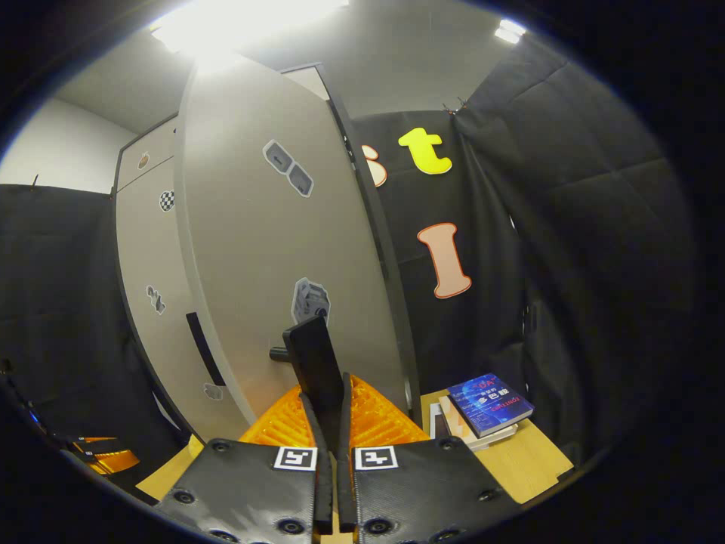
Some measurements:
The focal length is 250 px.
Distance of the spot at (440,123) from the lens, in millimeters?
approximately 919mm
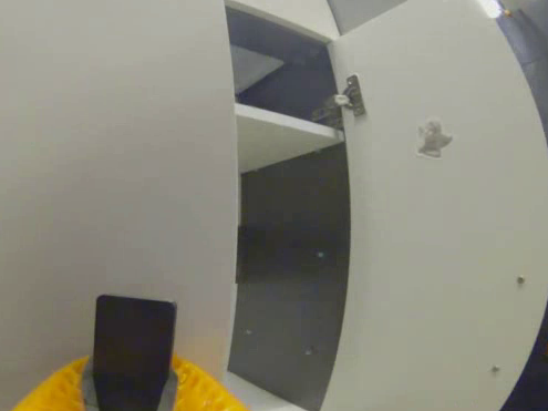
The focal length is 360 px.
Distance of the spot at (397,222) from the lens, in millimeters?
approximately 186mm
